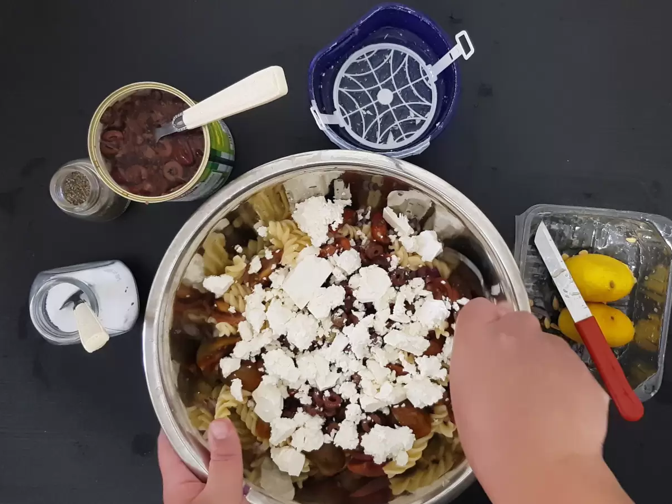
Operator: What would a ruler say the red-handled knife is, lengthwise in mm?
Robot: Probably 191 millimeters.
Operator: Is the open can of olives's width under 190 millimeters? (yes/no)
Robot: Yes
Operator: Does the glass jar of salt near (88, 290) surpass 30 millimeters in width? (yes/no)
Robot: Yes
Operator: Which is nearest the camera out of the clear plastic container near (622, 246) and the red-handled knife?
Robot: That's the red-handled knife.
